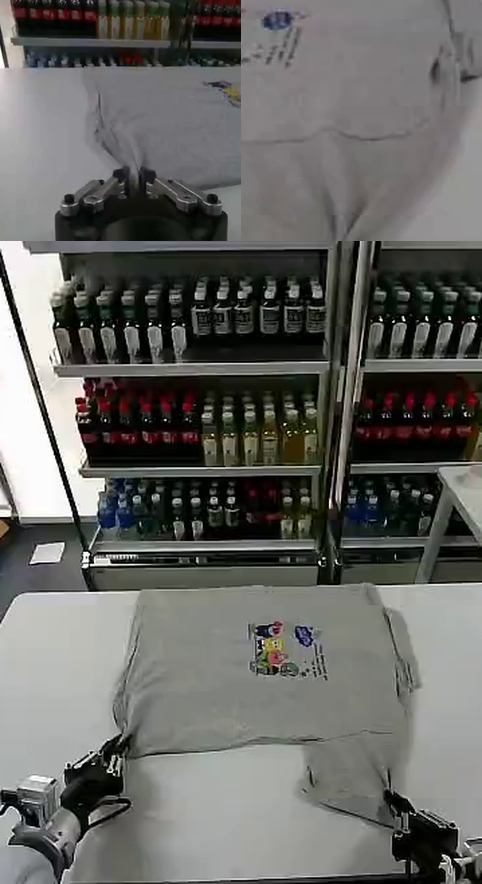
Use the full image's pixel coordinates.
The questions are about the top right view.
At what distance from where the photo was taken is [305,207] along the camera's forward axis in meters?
0.269

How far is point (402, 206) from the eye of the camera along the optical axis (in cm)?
26.5

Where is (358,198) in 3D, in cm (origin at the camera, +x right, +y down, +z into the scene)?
(-0.2, 4.8, 27.6)

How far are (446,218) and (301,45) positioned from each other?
0.263 m

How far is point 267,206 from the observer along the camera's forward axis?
0.879ft

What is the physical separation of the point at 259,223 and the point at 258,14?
340 mm

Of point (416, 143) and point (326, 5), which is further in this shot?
point (326, 5)

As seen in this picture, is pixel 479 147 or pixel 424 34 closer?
pixel 479 147

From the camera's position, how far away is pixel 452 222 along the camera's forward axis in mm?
251

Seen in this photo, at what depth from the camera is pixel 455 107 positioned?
351mm

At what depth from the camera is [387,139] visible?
1.063ft

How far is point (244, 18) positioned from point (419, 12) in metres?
0.200

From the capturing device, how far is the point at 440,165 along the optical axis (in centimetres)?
29.4

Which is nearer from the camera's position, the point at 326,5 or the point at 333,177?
the point at 333,177

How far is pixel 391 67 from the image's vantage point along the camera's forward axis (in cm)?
41.0

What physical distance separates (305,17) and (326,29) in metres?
0.043

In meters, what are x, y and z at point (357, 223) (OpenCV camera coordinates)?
(-0.002, 0.059, 0.253)
